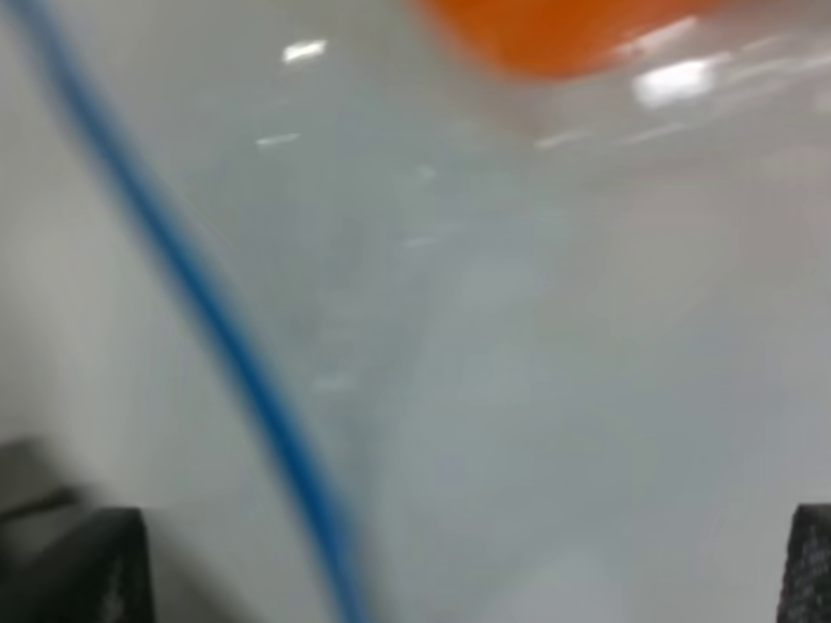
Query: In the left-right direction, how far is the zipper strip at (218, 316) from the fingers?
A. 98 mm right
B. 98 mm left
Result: B
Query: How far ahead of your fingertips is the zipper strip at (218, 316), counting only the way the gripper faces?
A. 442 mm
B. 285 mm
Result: B
